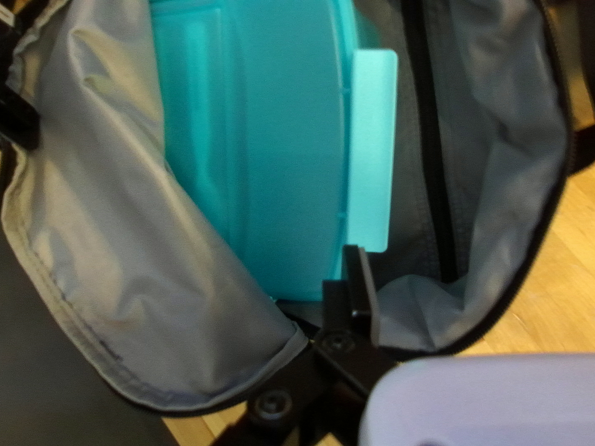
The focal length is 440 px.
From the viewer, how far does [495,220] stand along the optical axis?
209mm

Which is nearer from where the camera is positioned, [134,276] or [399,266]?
[134,276]

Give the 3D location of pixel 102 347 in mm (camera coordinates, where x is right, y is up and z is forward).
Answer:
(-115, -73, 256)

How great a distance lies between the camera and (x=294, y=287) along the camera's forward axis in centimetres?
27.1

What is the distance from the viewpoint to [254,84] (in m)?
0.26

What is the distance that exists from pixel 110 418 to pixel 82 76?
24.56 inches

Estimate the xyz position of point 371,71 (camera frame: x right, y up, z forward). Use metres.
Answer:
(0.037, 0.076, 0.221)

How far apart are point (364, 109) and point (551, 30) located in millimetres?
86

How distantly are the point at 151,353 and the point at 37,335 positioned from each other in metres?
0.56

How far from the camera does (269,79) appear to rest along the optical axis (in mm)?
254

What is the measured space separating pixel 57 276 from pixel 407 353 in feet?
0.69

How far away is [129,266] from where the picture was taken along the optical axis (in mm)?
258

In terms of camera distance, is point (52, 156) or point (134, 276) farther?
point (52, 156)

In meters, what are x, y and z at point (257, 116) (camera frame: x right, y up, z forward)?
(-0.024, 0.063, 0.263)

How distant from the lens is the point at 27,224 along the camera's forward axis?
0.28m

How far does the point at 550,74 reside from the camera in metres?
0.18

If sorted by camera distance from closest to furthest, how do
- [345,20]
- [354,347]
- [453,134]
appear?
1. [354,347]
2. [345,20]
3. [453,134]

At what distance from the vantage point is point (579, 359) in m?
0.08

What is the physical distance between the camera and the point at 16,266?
72.9 centimetres

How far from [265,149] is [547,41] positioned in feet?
0.49

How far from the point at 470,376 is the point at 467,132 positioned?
0.23 metres

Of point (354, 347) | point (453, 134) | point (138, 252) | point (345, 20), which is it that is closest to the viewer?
point (354, 347)

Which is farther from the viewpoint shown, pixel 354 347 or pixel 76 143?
pixel 76 143
